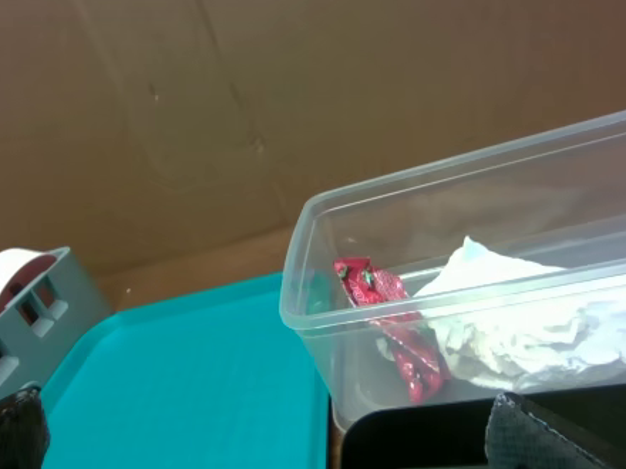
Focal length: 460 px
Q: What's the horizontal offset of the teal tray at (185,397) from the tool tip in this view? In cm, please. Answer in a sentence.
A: To line the gripper up with the teal tray at (185,397), it needs to move 7.1 centimetres to the left.
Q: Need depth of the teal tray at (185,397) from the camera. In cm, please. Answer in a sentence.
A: The z-distance from the camera to the teal tray at (185,397) is 40.6 centimetres.
